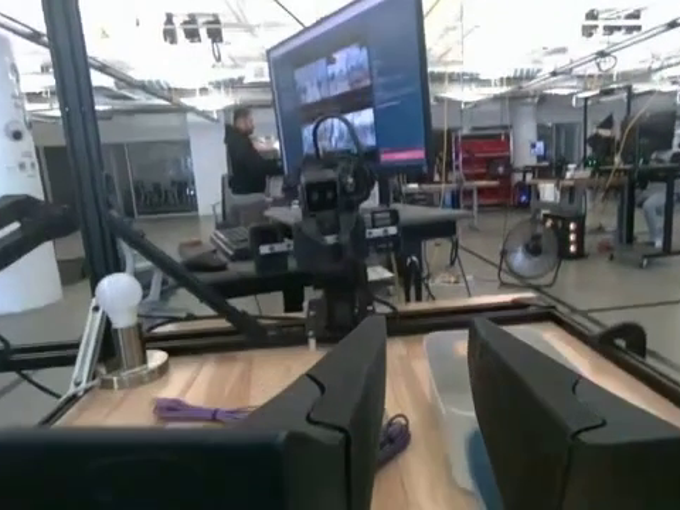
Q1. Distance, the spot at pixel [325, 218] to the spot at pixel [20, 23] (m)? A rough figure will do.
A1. 4.46

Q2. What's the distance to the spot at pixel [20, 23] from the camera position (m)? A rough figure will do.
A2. 3.86

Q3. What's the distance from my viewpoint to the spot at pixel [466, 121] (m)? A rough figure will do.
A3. 5.10

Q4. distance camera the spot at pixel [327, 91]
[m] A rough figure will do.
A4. 1.27

